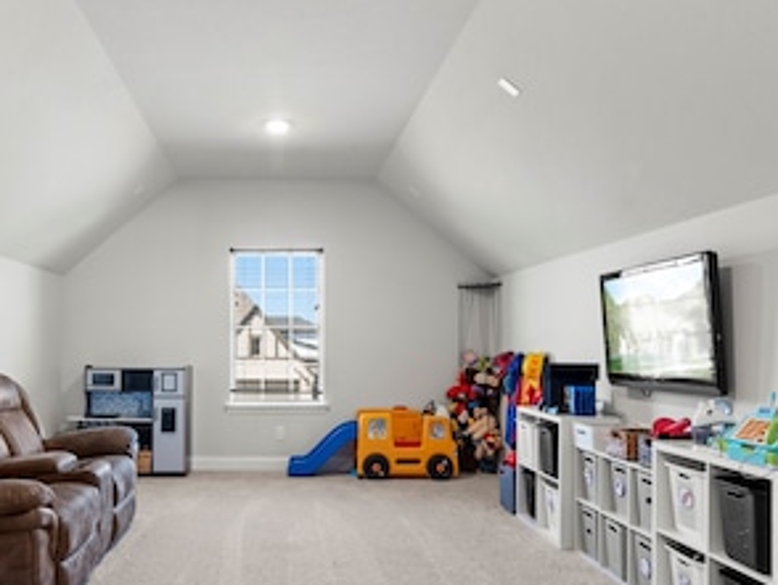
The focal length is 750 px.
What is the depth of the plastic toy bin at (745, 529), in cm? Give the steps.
Endpoints: (741, 473), (741, 564)
Real span ~ 33.3 cm
Apparent span = 564 - 473 = 91 px
Distance = focal length * real span / apparent span = 750 * 33.3 / 91 = 274.5 cm
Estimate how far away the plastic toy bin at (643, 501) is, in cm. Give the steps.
Endpoints: (643, 471), (644, 530)
Real span ~ 30.1 cm
Apparent span = sqrt((644 - 643)**2 + (530 - 471)**2) = 59 px
Distance = focal length * real span / apparent span = 750 * 30.1 / 59 = 382.6 cm
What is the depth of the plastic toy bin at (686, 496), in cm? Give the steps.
Endpoints: (685, 467), (689, 537)
Real span ~ 30.2 cm
Apparent span = sqrt((689 - 685)**2 + (537 - 467)**2) = 70 px
Distance = focal length * real span / apparent span = 750 * 30.2 / 70 = 323.6 cm
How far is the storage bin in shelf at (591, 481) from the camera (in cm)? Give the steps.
Endpoints: (591, 452), (590, 504)
Real span ~ 30.6 cm
Apparent span = sqrt((591 - 590)**2 + (504 - 452)**2) = 52 px
Distance = focal length * real span / apparent span = 750 * 30.6 / 52 = 441.3 cm
